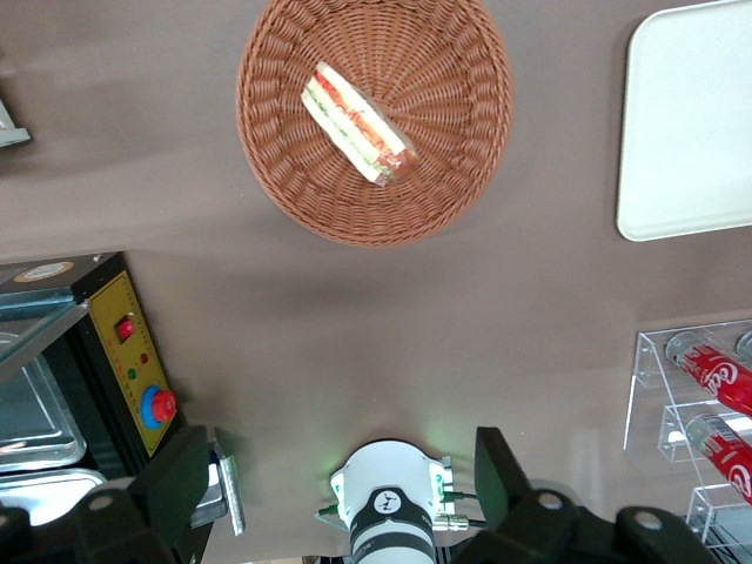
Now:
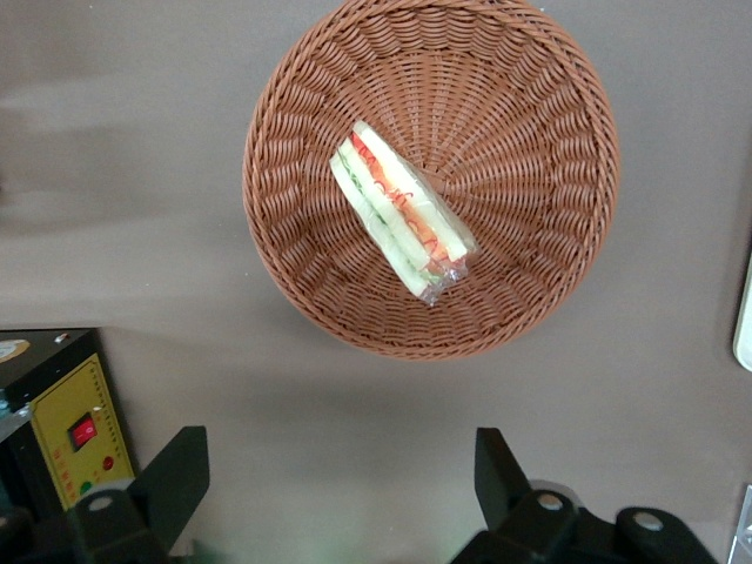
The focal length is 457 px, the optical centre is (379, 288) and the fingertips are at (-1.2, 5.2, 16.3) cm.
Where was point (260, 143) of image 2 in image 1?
[247, 83]
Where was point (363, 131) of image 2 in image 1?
[324, 69]
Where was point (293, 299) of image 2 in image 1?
[282, 205]
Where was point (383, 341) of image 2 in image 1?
[353, 233]
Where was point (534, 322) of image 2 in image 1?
[463, 209]
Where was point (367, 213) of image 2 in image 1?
[332, 129]
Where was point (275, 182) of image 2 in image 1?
[260, 115]
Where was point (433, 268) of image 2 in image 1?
[383, 161]
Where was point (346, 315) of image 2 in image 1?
[323, 216]
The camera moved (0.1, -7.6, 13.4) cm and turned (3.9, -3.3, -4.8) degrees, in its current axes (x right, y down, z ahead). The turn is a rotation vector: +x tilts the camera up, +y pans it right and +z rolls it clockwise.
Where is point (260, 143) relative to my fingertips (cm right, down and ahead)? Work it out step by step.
Same point in image 1: (247, 83)
Lens distortion: small
With the camera's turn undone = (247, 83) rotated by (-3.9, 3.3, 4.8) degrees = (294, 113)
Parallax in x = 294 - 260 = 34 px
Pixels from centre = 294 - 379 = -85 px
Depth = (focal length · move right - pixels from centre · move ahead) / parallax = (457 · 0.1 - (-85) · 13.4) / 34 = (45.7 - (-1139)) / 34 = 1184.7 / 34 = 34.8 cm
Right of the camera = (x - centre x) · depth / focal length = (260 - 379) · 34.8 / 457 = -9.1 cm
Down from the camera = (y - centre y) · depth / focal length = (143 - 288) · 34.8 / 457 = -11.0 cm
Offset = (right, down, depth) - fingertips = (-9.1, -11.0, 34.8) - (-1.2, 5.2, 16.3) = (-7.9, -16.2, 18.5) cm
Between the fingers? no
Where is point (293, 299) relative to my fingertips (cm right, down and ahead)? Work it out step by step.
Same point in image 1: (282, 205)
Lens distortion: small
With the camera's turn undone = (282, 205) rotated by (-3.9, 3.3, 4.8) degrees = (316, 231)
Parallax in y = 231 - 299 = -68 px
Pixels from centre = 231 - 288 = -57 px
Depth = (focal length · move down - pixels from centre · move ahead) / parallax = (457 · (-7.6) - (-57) · 13.4) / (-68) = (-3473.2 - (-763.8)) / (-68) = -2709.4 / (-68) = 39.8 cm
Right of the camera = (x - centre x) · depth / focal length = (293 - 379) · 39.8 / 457 = -7.5 cm
Down from the camera = (y - centre y) · depth / focal length = (299 - 288) · 39.8 / 457 = 1.0 cm
Offset = (right, down, depth) - fingertips = (-7.5, 1.0, 39.8) - (-1.2, 5.2, 16.3) = (-6.3, -4.2, 23.5) cm
Between the fingers? no
